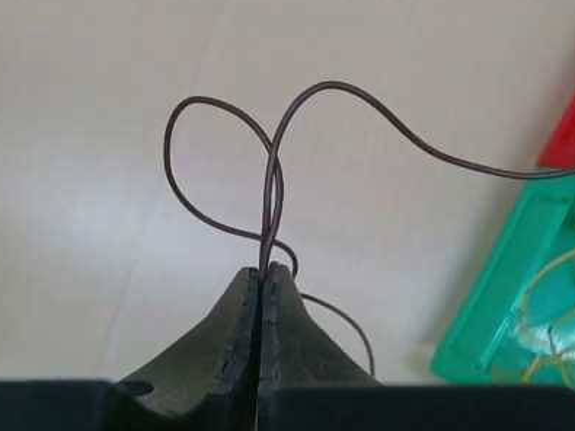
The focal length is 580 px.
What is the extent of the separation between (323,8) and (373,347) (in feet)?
0.678

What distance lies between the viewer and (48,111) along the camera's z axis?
0.359 metres

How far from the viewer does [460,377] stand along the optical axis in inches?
10.71

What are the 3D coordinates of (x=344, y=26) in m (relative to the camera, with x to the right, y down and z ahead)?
(0.035, -0.116, 0.352)

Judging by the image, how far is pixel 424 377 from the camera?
0.316 meters

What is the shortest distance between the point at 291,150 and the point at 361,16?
0.095 m

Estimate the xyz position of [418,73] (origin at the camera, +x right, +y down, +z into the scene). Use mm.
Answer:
(79, -85, 344)

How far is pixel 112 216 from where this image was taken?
344 millimetres

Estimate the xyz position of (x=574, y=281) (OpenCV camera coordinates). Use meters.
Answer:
(0.157, 0.036, 0.314)

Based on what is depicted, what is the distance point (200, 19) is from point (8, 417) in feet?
1.170

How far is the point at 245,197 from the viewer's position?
1.115ft

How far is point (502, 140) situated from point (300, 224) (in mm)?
128

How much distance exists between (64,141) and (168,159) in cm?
6.8

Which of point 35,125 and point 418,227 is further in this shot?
point 35,125

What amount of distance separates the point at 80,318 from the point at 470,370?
0.713 ft

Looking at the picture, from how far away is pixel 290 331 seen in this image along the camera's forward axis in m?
0.099

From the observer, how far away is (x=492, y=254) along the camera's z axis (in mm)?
294

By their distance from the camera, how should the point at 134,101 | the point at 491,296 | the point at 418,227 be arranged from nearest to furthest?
the point at 491,296 → the point at 418,227 → the point at 134,101

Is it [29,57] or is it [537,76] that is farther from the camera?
[29,57]

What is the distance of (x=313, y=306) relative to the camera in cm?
32.7

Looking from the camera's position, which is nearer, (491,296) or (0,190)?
(491,296)

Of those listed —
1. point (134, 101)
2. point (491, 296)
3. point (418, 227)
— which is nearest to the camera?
point (491, 296)

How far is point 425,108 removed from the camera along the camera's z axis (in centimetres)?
34.0
